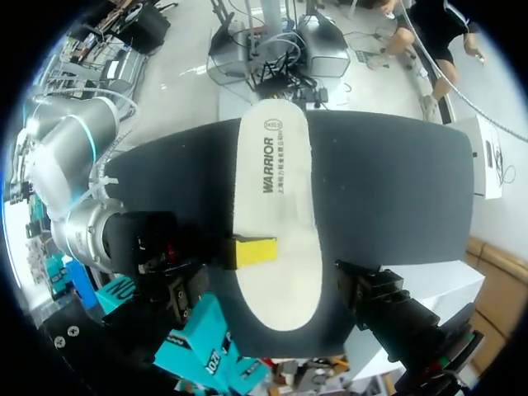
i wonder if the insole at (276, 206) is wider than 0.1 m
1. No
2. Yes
1
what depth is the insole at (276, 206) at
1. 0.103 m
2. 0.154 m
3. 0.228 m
2
